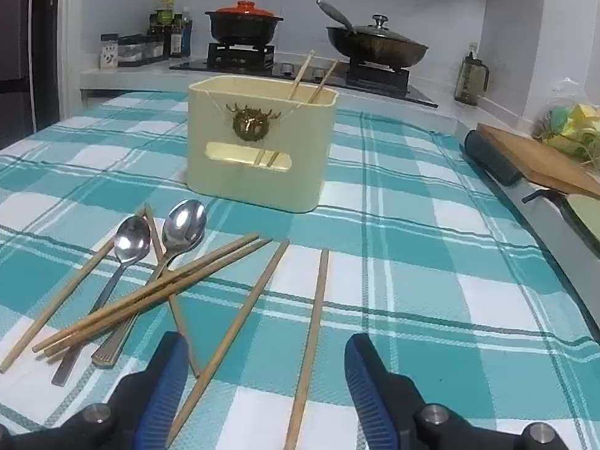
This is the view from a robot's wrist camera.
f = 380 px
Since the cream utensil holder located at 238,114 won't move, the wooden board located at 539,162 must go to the left in the image to meet it.
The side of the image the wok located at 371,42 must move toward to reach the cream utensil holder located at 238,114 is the left.
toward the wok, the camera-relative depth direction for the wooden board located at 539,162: farther
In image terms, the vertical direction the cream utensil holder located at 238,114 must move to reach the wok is up.
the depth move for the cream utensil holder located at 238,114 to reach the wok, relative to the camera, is farther
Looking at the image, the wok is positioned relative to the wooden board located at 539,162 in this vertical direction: up.
